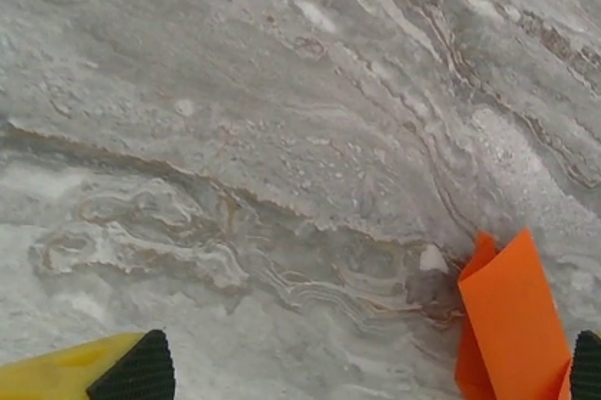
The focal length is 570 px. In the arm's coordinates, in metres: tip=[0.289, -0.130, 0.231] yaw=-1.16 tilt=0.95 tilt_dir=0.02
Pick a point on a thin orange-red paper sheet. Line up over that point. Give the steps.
Thin orange-red paper sheet: at (515, 351)
Going straight down, the gripper lands at: (162, 379)
Offset right in the image ≈ 0.202 m
Offset up in the image ≈ 0.018 m
Image right, in the arm's axes = (cos(yaw), sin(yaw)) = (cos(-1.16), sin(-1.16)) = (0.399, -0.917)
Image up, in the arm's axes = (-sin(yaw), cos(yaw)) = (0.917, 0.399)
Move = offset right × image right + offset up × image up = 0.202 × (0.399, -0.917) + 0.018 × (0.917, 0.399) = (0.097, -0.178) m
New position = tip + move = (0.289, -0.130) + (0.097, -0.178) = (0.386, -0.308) m
Distance to move = √(0.097² + (-0.178)²) = 0.203 m
Lined up to begin with (within 0.02 m)? 0.203 ≥ 0.02, so no
